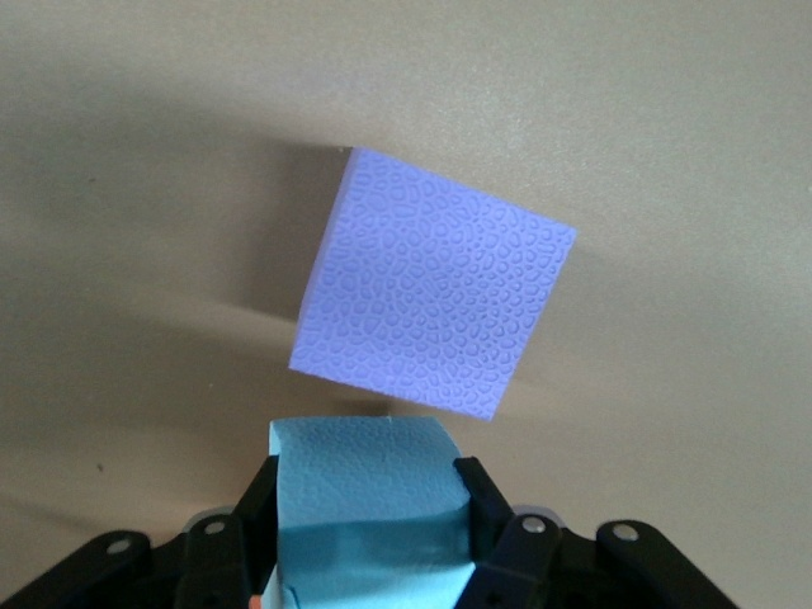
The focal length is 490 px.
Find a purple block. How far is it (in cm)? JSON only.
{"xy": [432, 298], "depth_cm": 12.0}
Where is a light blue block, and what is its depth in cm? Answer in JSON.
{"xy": [368, 515], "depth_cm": 12.2}
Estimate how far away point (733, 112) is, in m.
0.180
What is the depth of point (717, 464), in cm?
23.3
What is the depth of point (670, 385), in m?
0.214
